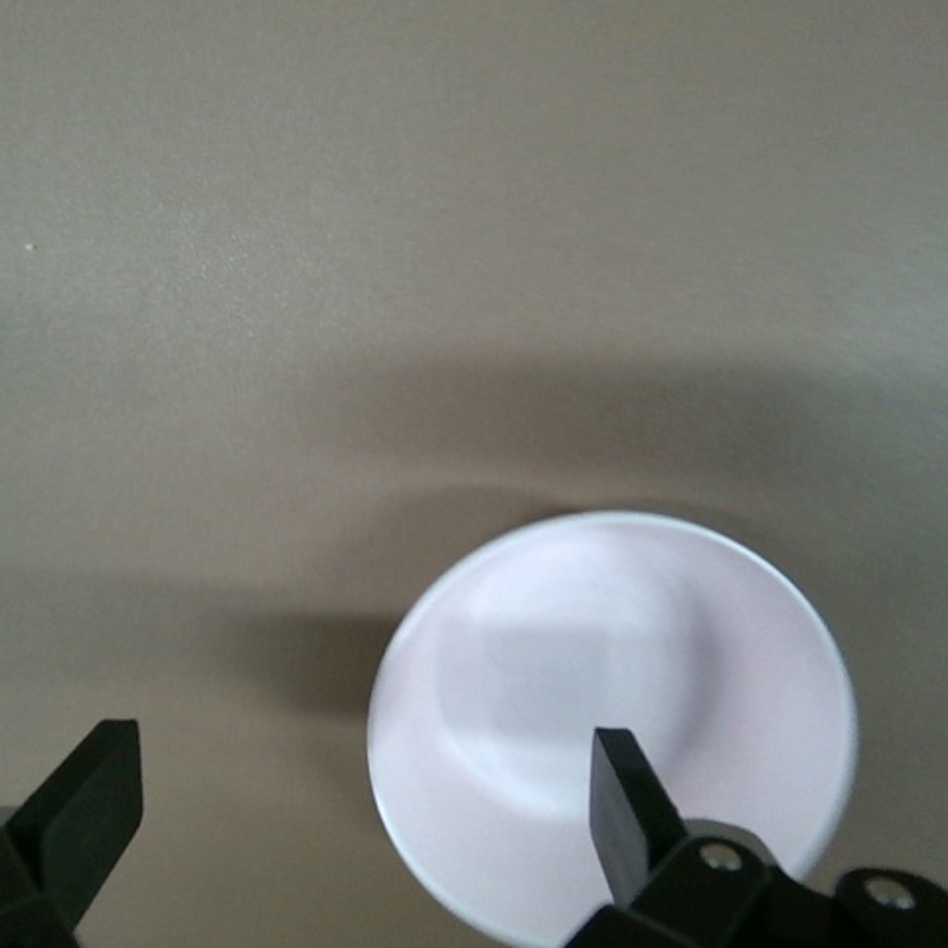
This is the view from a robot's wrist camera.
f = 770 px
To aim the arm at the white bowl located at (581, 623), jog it 60 mm to the right and 15 mm up.
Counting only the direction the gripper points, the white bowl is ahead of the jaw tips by 64 mm.
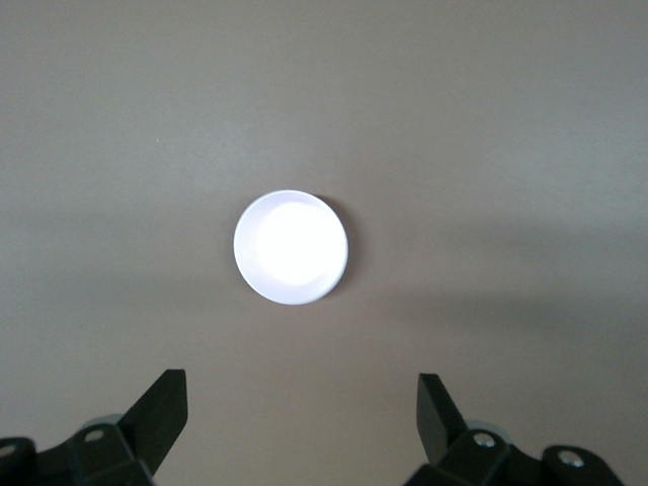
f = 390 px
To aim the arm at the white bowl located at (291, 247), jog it 31 mm to the left and 37 mm up.
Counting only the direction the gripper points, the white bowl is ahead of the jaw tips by 290 mm.
